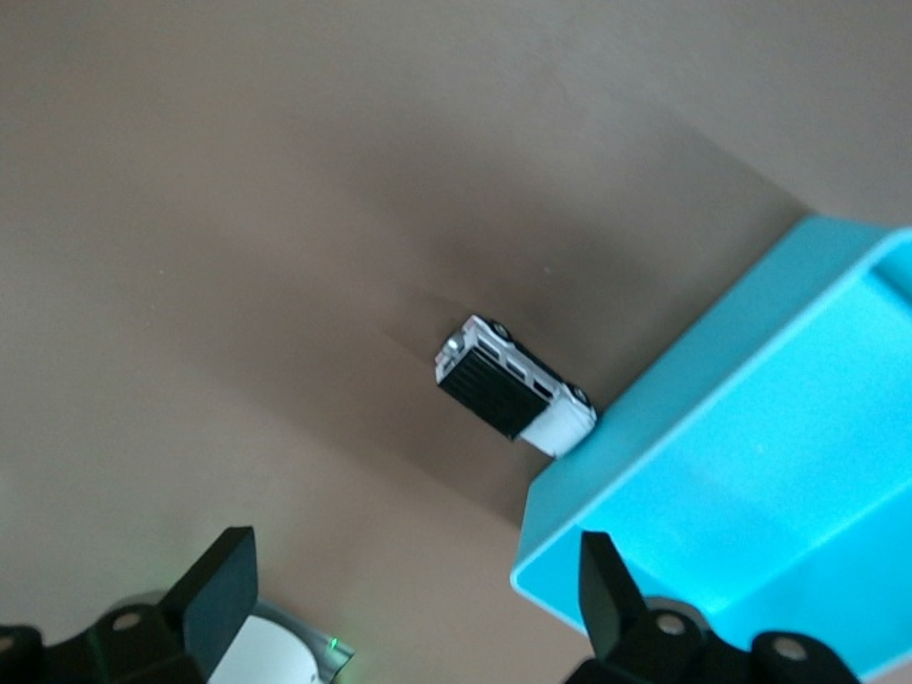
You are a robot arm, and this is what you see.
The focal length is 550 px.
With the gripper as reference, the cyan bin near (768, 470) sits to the right.
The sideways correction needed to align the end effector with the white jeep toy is 5 centimeters right.
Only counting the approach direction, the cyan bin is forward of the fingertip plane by 26 centimeters.
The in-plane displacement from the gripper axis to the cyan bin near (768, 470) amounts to 26 centimeters right and 7 centimeters down.
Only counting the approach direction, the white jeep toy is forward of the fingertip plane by 22 centimeters.
